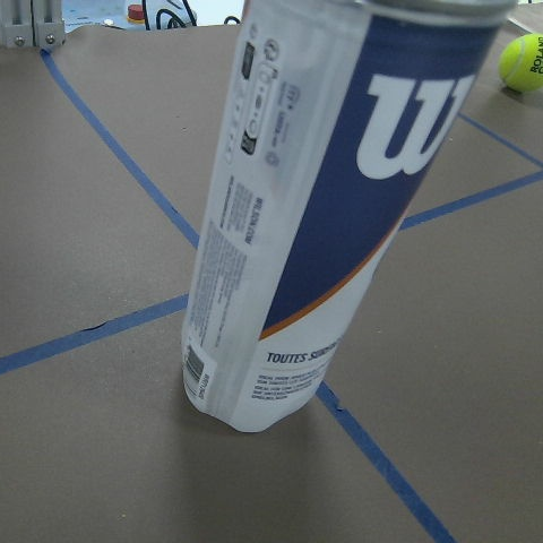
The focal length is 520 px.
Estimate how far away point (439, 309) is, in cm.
35.9
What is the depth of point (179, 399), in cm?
28.0
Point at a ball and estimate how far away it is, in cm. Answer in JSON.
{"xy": [529, 62], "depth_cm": 62.9}
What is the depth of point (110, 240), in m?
0.361
